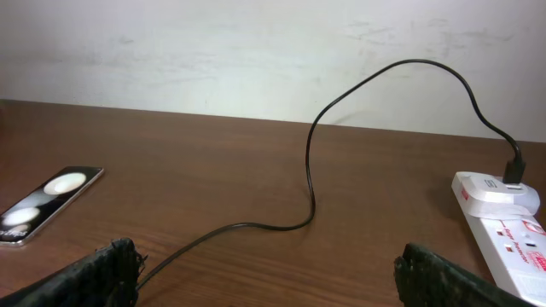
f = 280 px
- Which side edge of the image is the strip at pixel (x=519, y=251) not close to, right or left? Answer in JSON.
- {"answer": "left"}
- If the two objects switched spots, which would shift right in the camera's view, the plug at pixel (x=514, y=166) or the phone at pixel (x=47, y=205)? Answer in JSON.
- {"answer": "the phone"}
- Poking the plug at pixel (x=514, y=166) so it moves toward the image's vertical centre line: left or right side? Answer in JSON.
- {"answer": "right"}
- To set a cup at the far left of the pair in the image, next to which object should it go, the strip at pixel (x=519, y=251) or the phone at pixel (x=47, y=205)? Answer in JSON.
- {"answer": "the phone"}
